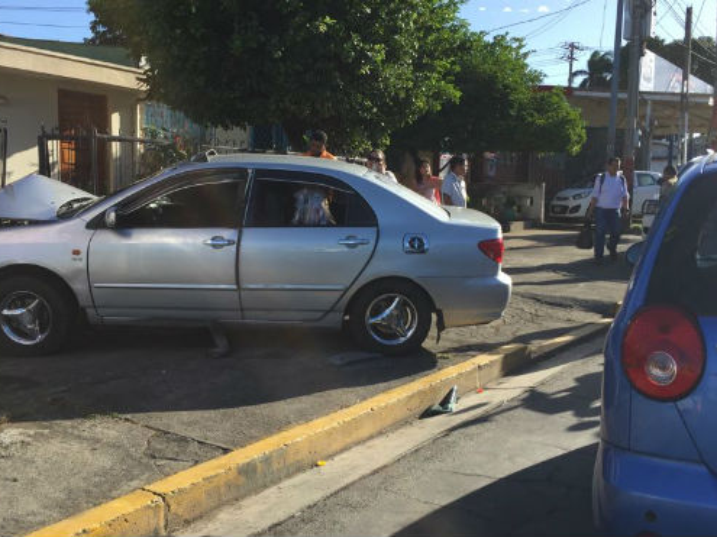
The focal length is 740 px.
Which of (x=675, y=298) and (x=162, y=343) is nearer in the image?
(x=675, y=298)

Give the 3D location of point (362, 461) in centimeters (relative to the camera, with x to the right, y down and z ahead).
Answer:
(3, 117, 452)

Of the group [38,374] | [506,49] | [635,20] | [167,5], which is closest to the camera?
[38,374]

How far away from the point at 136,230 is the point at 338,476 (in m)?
2.73

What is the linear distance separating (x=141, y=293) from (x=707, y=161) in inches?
171

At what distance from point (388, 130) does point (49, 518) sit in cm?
820

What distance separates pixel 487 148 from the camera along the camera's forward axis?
18026 mm

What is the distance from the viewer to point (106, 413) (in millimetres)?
4721

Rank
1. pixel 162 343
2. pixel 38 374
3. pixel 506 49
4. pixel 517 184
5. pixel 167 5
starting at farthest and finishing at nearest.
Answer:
pixel 517 184, pixel 506 49, pixel 167 5, pixel 162 343, pixel 38 374

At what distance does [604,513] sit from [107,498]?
2.31 meters

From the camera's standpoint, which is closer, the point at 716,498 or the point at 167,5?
the point at 716,498

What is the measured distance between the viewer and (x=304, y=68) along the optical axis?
28.7ft

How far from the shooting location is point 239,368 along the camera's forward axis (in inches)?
227

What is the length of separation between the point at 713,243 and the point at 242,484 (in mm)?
2603

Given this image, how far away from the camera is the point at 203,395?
5145 mm

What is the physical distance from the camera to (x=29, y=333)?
5901 millimetres

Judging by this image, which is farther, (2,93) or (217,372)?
(2,93)

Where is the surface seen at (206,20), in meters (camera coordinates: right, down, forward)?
(-1.77, -2.88, 8.60)

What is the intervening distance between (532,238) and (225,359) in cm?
1298

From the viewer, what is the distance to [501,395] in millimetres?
5777

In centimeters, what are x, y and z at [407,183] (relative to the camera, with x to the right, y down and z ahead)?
(64, -111, 972)

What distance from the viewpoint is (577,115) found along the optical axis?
19.5m

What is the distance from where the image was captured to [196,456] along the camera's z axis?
415 centimetres
